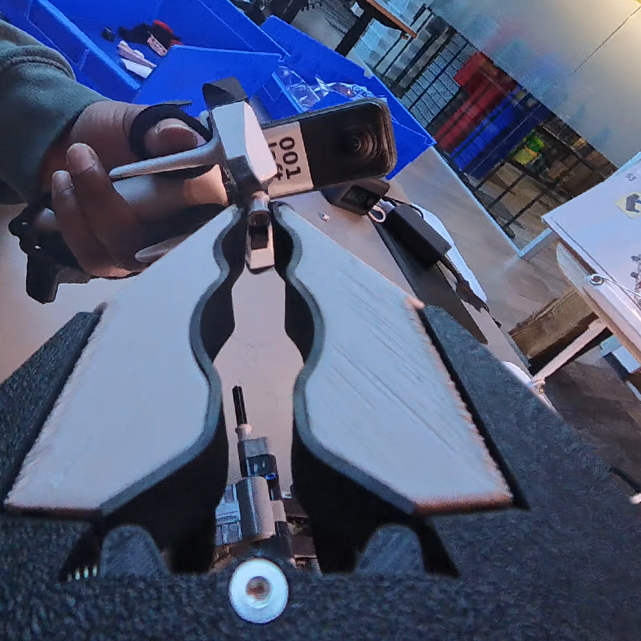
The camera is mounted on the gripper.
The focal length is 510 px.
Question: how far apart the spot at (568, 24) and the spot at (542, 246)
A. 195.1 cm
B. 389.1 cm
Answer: A.

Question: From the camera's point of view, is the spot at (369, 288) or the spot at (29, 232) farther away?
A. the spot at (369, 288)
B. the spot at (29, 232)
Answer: B.

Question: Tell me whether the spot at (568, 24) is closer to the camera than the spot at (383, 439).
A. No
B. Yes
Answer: A.

